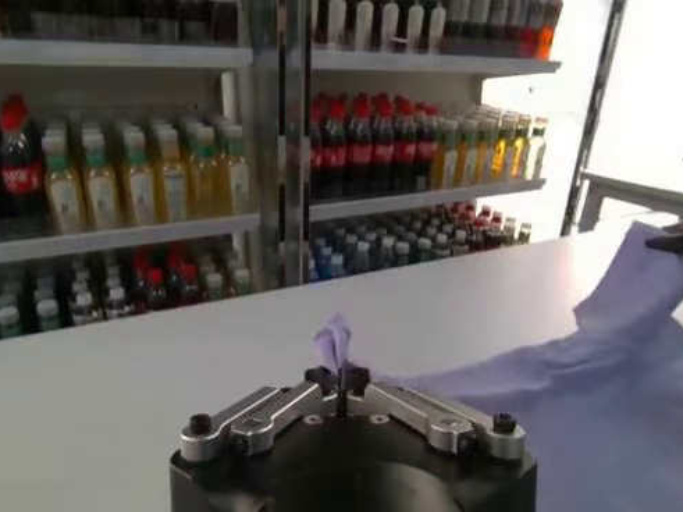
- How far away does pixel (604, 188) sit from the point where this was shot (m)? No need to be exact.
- 1.36 meters
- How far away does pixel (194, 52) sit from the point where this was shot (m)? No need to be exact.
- 0.89 meters
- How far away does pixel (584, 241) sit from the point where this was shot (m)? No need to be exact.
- 0.79 meters
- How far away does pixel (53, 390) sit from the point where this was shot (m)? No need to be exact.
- 0.37 meters
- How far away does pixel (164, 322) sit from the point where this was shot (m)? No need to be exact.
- 0.47 meters
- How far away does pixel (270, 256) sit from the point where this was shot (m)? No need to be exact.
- 1.09 meters
